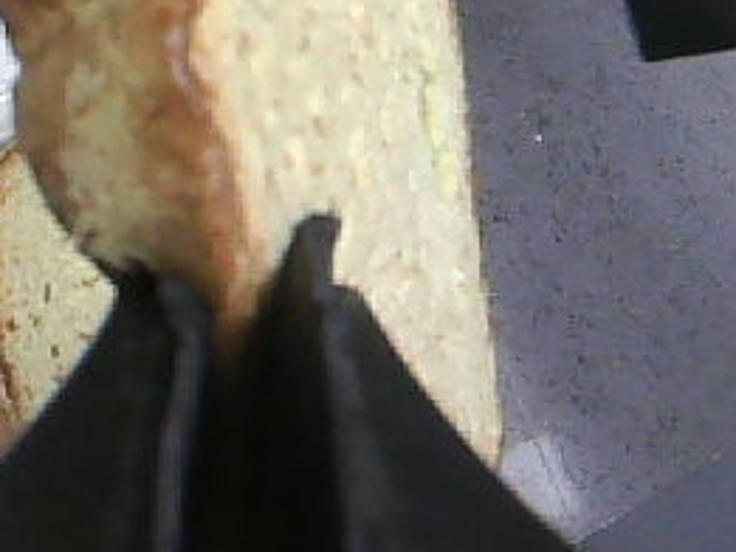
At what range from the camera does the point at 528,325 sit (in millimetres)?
517

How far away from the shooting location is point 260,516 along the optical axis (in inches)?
4.62

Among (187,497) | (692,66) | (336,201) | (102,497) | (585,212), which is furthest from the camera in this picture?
(692,66)

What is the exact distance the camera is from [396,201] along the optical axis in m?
0.154

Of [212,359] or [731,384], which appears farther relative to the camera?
[731,384]

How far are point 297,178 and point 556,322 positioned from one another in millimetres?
411

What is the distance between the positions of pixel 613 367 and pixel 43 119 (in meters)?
0.446

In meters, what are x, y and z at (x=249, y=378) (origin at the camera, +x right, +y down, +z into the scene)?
(-0.010, 0.008, 0.117)

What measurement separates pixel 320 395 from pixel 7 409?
25.7 cm

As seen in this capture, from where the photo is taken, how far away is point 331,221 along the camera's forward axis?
0.132 meters

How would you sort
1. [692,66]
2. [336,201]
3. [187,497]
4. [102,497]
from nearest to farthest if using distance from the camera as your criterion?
[102,497] → [187,497] → [336,201] → [692,66]

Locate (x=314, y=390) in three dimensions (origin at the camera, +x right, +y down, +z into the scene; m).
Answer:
(-0.004, 0.008, 0.103)

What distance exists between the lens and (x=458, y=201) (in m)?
0.182

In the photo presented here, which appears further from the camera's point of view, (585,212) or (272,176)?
(585,212)

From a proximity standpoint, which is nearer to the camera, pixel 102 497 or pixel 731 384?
pixel 102 497

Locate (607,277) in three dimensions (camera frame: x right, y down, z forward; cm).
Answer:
(9.4, 0.0, 55.9)

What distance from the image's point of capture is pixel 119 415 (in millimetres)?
98

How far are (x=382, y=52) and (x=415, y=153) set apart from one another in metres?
0.015

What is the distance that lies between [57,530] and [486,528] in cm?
2.5

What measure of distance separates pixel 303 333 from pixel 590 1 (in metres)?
0.540

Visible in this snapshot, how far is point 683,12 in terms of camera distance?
26.5 centimetres

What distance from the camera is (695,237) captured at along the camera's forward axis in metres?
0.610

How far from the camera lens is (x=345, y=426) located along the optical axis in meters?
0.095
